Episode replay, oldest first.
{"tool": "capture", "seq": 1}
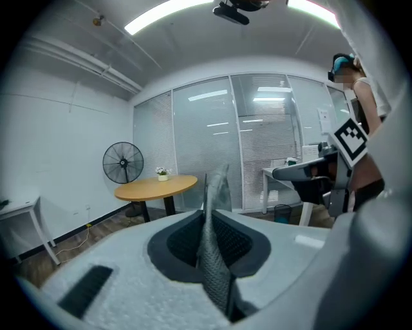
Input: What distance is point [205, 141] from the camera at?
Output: 154 centimetres
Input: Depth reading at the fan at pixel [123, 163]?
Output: 154 centimetres
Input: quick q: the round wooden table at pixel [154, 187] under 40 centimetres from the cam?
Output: no
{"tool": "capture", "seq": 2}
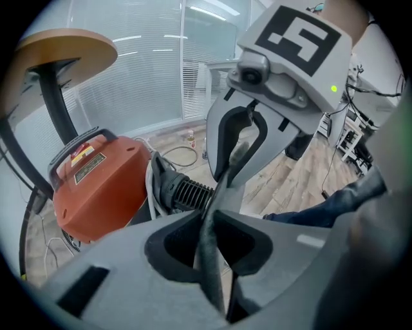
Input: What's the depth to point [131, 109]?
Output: 79 centimetres
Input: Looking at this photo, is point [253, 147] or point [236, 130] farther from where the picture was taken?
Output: point [236, 130]
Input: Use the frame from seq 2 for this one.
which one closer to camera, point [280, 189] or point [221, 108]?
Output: point [221, 108]
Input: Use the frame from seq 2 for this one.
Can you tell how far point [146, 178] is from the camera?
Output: 13 centimetres
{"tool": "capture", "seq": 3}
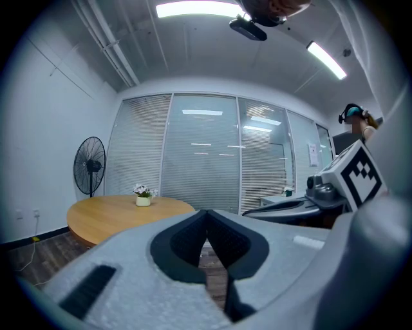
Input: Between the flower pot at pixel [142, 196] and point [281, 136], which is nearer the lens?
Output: the flower pot at pixel [142, 196]
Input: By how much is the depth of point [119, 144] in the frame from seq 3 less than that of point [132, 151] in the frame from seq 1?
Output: 42 centimetres
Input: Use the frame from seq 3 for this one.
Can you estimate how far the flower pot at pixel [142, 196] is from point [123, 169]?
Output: 90 centimetres
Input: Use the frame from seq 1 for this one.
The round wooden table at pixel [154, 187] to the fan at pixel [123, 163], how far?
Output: 126 centimetres
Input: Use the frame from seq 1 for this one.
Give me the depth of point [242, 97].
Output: 137 centimetres
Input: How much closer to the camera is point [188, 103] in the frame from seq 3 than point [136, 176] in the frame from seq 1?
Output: 32 centimetres
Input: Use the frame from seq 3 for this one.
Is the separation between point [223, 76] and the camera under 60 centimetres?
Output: no
